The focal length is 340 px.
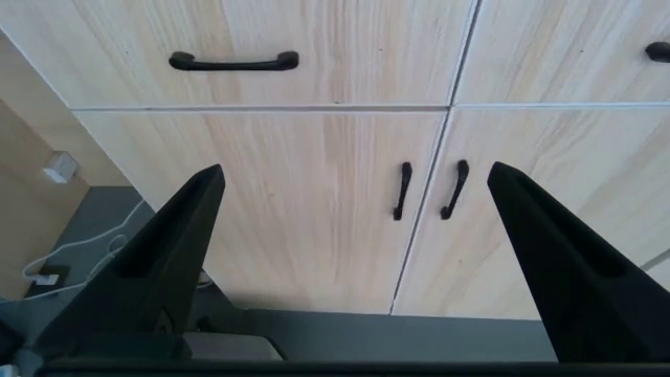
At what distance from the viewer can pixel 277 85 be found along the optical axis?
37.1cm

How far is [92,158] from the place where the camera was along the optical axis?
129.7 cm

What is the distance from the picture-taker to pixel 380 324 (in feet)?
3.39

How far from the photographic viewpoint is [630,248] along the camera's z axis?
0.62m

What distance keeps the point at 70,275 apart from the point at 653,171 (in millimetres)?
1616

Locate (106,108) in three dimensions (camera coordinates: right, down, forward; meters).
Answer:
(-0.283, -0.100, 0.423)

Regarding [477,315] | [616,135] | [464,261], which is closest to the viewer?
[616,135]

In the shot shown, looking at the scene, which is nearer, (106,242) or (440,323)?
(440,323)

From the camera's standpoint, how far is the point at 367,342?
3.332ft

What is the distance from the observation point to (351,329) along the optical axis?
104.1 centimetres

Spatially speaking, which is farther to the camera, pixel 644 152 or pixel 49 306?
pixel 49 306

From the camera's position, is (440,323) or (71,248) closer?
(440,323)

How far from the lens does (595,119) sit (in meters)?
0.36

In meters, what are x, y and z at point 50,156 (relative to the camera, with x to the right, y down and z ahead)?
(-1.054, -0.120, 1.265)

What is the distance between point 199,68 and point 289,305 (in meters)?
0.82

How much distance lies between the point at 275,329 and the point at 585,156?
36.53 inches

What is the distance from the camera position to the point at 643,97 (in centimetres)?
33.1

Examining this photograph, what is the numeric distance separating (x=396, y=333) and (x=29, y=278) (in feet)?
4.21

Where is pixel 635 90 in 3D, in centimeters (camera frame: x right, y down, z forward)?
(28.9, -9.4, 32.6)

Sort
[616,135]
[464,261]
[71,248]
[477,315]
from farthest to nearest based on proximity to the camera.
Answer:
[71,248] > [477,315] > [464,261] > [616,135]

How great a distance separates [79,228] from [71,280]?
8.08 inches

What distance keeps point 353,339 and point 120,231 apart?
96.5 cm

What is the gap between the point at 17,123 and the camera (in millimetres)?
1148
